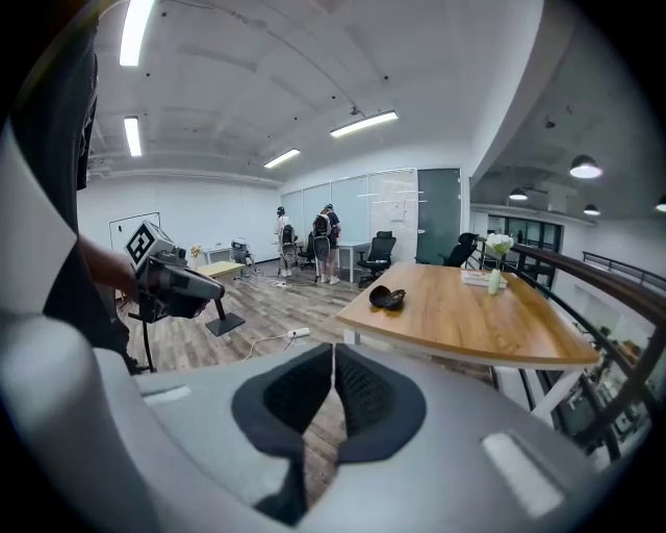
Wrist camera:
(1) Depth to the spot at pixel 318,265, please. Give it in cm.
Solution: 371.7 centimetres.
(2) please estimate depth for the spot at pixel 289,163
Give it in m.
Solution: 4.740 metres.
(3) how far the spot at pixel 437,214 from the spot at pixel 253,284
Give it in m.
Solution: 4.228 metres.
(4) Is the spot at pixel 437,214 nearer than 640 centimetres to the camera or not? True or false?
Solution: True.
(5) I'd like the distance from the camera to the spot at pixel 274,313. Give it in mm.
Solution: 2039 millimetres.
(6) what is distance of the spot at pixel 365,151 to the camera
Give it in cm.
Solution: 337.7 centimetres.
